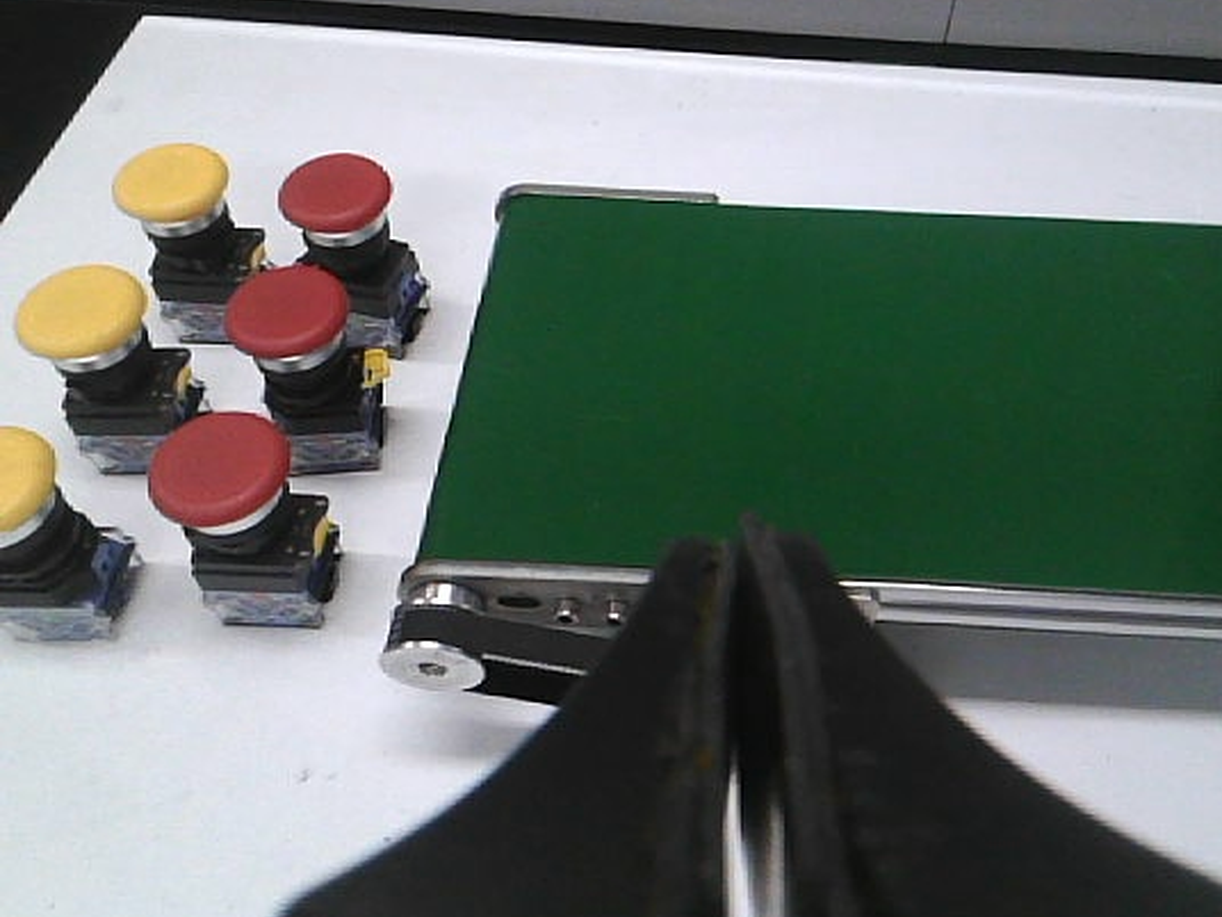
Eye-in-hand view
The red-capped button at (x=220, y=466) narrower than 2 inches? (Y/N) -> Y.
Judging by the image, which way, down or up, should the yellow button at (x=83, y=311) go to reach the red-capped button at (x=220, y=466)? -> Down.
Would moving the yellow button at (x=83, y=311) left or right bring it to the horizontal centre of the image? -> Right.
